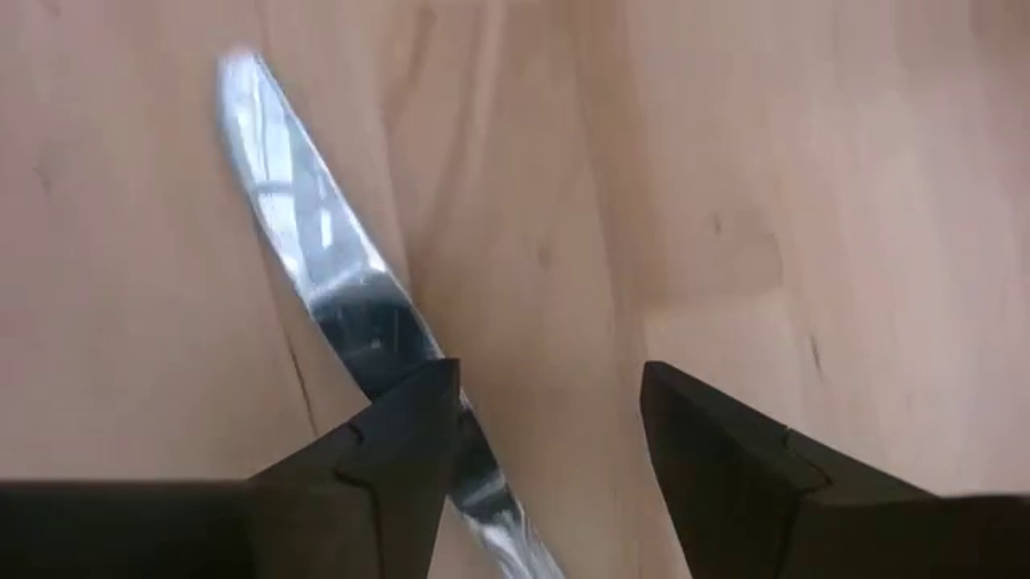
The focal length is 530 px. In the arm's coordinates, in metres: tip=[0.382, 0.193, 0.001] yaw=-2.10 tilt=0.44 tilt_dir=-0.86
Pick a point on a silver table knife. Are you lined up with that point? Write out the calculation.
Silver table knife: at (366, 316)
Where the gripper would land: (548, 375)
Error right in the picture: about -0.041 m
Error up in the picture: about 0.013 m
Picture right, in the arm's axes = (cos(yaw), sin(yaw)) = (cos(-2.10), sin(-2.10)) = (-0.505, -0.863)
Picture up, in the arm's axes = (-sin(yaw), cos(yaw)) = (0.863, -0.505)
Move = error right * picture right + error up * picture up = -0.041 * (-0.505, -0.863) + 0.013 * (0.863, -0.505) = (0.032, 0.029) m
New position = tip + move = (0.382, 0.193) + (0.032, 0.029) = (0.414, 0.222) m
Length of the move = sqrt(0.032^2 + 0.029^2) = 0.043 m
Lined up (within 0.02 m)? 0.043 >= 0.02, so no
